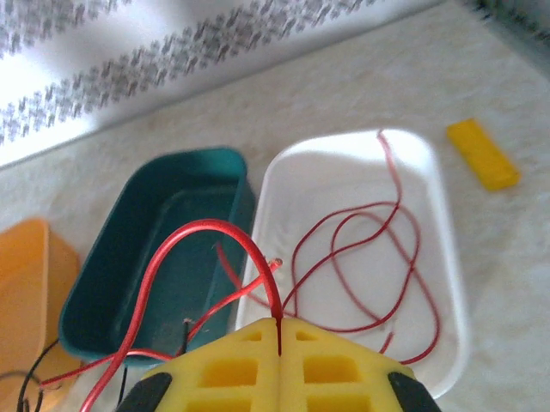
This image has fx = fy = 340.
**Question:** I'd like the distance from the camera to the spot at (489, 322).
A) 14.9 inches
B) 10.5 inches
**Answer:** B)

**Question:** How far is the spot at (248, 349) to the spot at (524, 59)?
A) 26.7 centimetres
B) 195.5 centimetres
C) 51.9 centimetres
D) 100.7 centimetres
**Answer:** C)

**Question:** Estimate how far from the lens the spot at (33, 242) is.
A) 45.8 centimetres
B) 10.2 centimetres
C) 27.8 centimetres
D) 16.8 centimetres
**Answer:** A)

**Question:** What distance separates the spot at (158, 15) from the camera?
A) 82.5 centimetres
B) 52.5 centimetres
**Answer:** B)

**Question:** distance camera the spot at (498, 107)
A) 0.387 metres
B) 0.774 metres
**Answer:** A)

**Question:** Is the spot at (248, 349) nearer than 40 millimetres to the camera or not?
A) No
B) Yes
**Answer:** A)

